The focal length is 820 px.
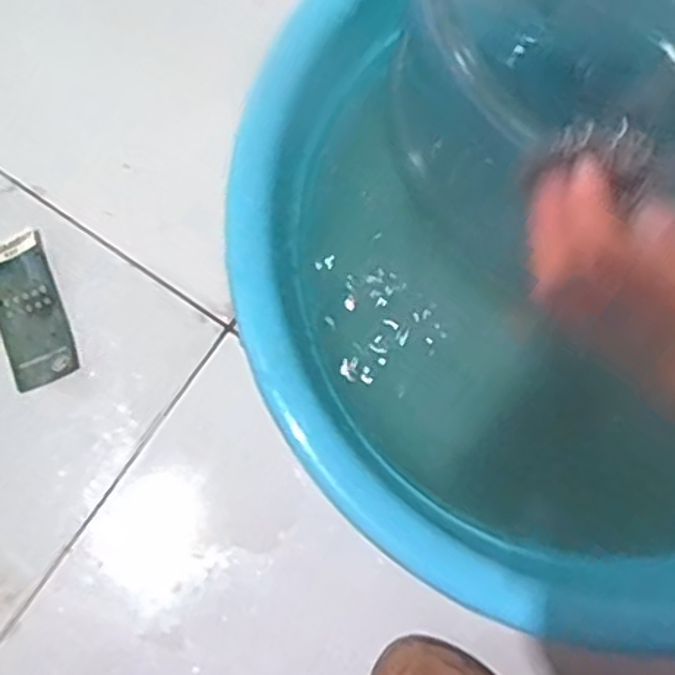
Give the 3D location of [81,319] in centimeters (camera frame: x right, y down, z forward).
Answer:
(-19.2, -1.3, 60.9)

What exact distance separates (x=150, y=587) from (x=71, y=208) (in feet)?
0.95

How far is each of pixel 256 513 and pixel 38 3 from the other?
0.45 metres

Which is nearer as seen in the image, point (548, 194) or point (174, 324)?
point (548, 194)

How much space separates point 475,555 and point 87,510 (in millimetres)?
287

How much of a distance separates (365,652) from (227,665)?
98 mm

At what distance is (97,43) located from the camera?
0.66 m

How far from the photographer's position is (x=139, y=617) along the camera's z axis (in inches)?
22.66

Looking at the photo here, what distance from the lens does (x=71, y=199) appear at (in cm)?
62.7

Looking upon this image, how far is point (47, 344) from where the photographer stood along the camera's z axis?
60.3 cm

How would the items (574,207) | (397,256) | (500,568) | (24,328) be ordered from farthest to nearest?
(24,328), (397,256), (500,568), (574,207)

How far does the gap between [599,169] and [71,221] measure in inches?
17.08

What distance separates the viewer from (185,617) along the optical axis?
57.2 cm

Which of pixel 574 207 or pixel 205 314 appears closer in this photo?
pixel 574 207

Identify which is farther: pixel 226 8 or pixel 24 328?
pixel 226 8

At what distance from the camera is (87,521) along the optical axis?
1.894 feet

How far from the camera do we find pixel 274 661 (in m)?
0.59

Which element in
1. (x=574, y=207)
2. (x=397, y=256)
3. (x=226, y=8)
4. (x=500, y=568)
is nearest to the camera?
(x=574, y=207)

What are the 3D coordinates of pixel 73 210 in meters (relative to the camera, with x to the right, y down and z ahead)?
(-0.204, -0.098, 0.626)

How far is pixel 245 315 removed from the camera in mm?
447

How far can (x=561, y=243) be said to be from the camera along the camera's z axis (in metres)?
0.32

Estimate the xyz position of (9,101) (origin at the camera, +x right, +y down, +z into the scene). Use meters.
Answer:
(-0.261, -0.188, 0.641)

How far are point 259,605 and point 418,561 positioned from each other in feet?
0.65
